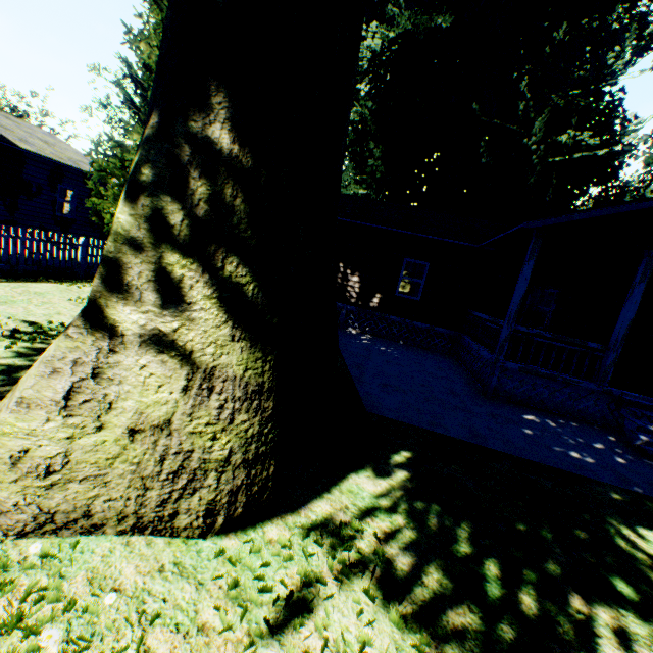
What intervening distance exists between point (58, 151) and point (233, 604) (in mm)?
22732

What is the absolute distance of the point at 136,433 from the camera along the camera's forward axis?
252 centimetres

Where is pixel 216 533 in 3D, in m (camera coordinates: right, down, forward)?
(-0.93, 1.75, 2.77)

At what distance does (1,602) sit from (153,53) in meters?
17.7

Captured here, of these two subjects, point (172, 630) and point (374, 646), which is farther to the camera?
point (374, 646)

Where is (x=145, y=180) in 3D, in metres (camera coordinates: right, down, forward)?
(-1.44, -1.16, 2.59)

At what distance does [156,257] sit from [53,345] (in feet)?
3.80

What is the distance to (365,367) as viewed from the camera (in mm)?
9008

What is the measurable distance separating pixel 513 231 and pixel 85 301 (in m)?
11.8

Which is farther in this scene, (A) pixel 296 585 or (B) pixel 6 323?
(B) pixel 6 323

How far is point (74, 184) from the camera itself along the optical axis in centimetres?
1755

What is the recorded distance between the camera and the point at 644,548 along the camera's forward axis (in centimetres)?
392

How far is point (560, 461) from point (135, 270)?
281 inches

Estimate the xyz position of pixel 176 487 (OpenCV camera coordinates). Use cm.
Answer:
(-119, 127, 259)

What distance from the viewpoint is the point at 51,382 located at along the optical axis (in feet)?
8.23

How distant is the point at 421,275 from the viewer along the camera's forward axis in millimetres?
23078

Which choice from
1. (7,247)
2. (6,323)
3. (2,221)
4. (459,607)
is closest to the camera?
(459,607)

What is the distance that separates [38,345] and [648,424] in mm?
12638

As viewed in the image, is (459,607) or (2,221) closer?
(459,607)

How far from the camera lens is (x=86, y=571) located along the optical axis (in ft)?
7.43

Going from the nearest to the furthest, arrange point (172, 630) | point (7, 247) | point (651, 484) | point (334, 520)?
point (172, 630), point (334, 520), point (651, 484), point (7, 247)

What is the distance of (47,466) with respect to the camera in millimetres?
2377

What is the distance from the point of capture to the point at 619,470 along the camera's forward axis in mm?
6000
